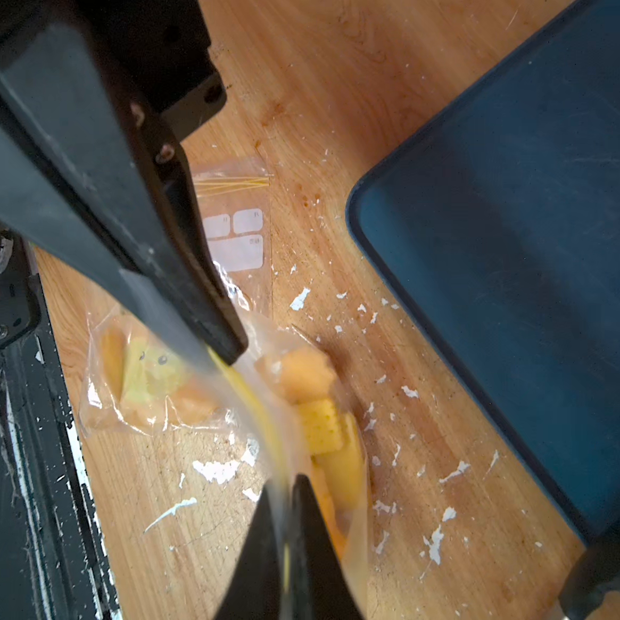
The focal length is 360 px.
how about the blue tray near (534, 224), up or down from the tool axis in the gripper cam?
Up.
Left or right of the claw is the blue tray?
Right.
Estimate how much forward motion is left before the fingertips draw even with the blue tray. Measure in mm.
177 mm.
